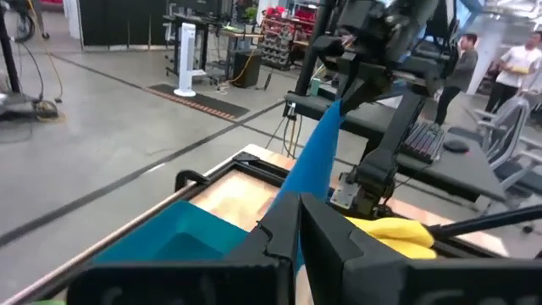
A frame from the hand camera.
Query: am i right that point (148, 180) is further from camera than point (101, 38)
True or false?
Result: False
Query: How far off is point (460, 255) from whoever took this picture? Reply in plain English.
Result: In this image, the depth of point (460, 255) is roughly 0.61 metres.
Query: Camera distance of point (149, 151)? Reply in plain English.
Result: Point (149, 151) sits 2.44 metres from the camera.
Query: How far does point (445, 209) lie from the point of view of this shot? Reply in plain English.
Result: The distance from the camera to point (445, 209) is 2.51 metres.
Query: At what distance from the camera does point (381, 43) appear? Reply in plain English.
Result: Point (381, 43) is at a depth of 0.35 metres.
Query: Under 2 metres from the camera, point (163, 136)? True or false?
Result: False
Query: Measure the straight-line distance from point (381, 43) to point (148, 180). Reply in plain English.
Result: A straight line from point (381, 43) to point (148, 180) would be 2.07 metres long.
